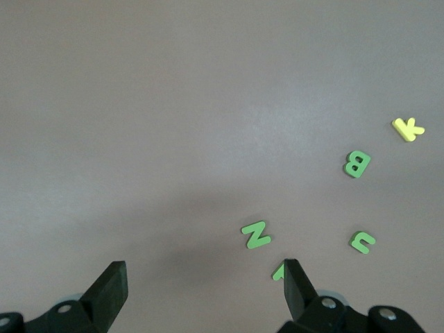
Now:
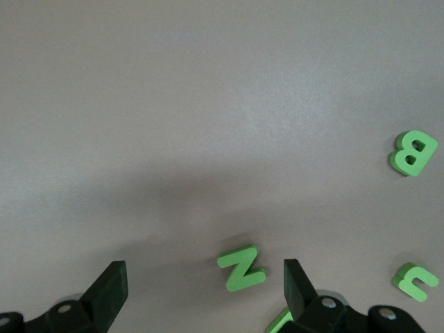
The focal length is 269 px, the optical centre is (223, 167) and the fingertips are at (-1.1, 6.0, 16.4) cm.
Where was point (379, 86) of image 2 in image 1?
[336, 124]
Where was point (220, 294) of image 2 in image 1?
[243, 252]
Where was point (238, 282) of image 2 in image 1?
[254, 243]
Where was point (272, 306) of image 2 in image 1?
[275, 259]
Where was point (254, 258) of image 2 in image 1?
[263, 228]
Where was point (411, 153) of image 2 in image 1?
[354, 164]
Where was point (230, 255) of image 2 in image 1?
[249, 226]
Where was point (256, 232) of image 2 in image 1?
[264, 212]
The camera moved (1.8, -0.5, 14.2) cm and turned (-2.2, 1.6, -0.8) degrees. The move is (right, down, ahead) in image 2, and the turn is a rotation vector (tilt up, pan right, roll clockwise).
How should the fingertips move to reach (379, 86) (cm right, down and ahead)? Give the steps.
Match in image 1: (336, 124)
Lens distortion: small
With the camera's turn undone = (336, 124) rotated by (2.2, -1.6, 0.8) degrees = (329, 115)
Parallax in x = 329 - 379 = -50 px
Pixels from centre = 329 - 223 = 106 px
Depth = (focal length · move right - pixels from centre · move ahead) / parallax = (269 · 1.8 - 106 · 14.2) / (-50) = (484.2 - 1505.2) / (-50) = -1021 / (-50) = 20.4 cm
Right of the camera ≈ 12.0 cm
Down from the camera ≈ -6.2 cm
Offset = (right, down, depth) - fingertips = (12.0, -6.2, 20.4) - (-1.1, 6.0, 16.4) = (13.1, -12.2, 4.0) cm
If I closed now, would that point be between the fingertips? no
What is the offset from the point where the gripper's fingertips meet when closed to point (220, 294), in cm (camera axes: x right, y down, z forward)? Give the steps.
Match in image 1: (243, 252)
Lens distortion: small
With the camera's turn undone = (243, 252) rotated by (2.2, -1.6, 0.8) degrees = (234, 241)
Parallax in y = 241 - 294 = -53 px
Pixels from centre = 241 - 167 = 74 px
Depth = (focal length · move down - pixels from centre · move ahead) / parallax = (269 · (-0.5) - 74 · 14.2) / (-53) = (-134.5 - 1050.8) / (-53) = -1185.3 / (-53) = 22.4 cm
Right of the camera = (x - centre x) · depth / focal length = (220 - 223) · 22.4 / 269 = -0.2 cm
Down from the camera = (y - centre y) · depth / focal length = (294 - 167) · 22.4 / 269 = 10.6 cm
Offset = (right, down, depth) - fingertips = (-0.2, 10.6, 22.4) - (-1.1, 6.0, 16.4) = (0.9, 4.6, 6.0) cm
If I closed now, would that point be between the fingertips? no
